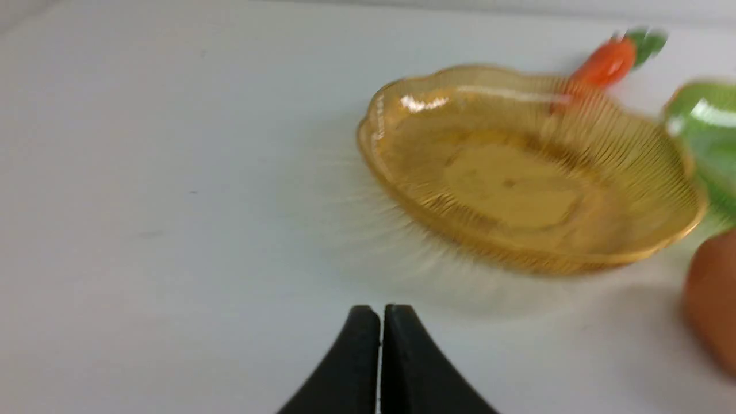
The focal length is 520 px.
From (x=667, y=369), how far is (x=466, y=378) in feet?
0.422

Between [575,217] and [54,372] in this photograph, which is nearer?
[54,372]

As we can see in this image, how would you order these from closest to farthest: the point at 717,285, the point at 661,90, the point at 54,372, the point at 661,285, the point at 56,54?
the point at 54,372
the point at 717,285
the point at 661,285
the point at 56,54
the point at 661,90

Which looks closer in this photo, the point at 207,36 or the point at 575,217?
the point at 575,217

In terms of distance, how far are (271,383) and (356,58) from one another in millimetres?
414

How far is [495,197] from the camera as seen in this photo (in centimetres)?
39.0

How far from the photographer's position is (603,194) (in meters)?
0.389

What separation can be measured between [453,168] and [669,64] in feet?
1.402

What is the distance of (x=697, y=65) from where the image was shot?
678mm

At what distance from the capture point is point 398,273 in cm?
32.6

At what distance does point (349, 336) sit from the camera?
9.8cm

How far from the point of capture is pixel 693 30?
75.2 cm

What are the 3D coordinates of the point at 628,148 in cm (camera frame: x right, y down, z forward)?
(19.1, -4.8, 38.6)

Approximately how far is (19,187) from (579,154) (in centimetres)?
40.1

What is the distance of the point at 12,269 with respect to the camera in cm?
28.4

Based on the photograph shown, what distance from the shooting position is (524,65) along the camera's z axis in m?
0.618

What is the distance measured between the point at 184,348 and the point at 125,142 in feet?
0.675

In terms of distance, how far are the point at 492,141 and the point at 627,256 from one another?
6.36 inches

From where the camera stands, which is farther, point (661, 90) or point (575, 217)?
point (661, 90)

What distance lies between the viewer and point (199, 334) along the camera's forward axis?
0.269 meters

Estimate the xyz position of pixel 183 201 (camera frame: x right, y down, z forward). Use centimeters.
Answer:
(-12.6, -0.8, 35.1)

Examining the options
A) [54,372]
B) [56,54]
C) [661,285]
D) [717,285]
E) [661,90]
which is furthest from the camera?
[661,90]

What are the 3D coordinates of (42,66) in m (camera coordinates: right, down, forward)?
(-0.304, -0.136, 0.482)
